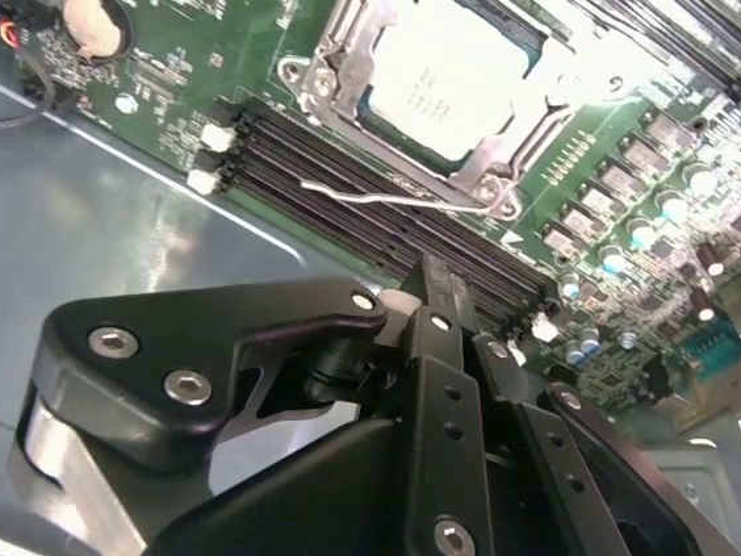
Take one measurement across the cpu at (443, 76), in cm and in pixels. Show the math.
Physical size ≈ 4.8 cm
Edge pixels: (385, 34), (503, 120)
Size in the image = √((503 - 385)² + (120 - 34)²) = 146 px
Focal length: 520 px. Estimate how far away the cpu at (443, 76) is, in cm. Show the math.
Depth = focal length × physical size / size in the image = 520 × 4.8 / 146 = 17.1 cm
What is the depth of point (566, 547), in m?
0.073
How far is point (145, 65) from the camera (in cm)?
19.2
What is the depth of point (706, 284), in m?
0.210
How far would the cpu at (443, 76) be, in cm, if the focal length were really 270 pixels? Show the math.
Depth = focal length × physical size / size in the image = 270 × 4.8 / 146 = 8.9 cm
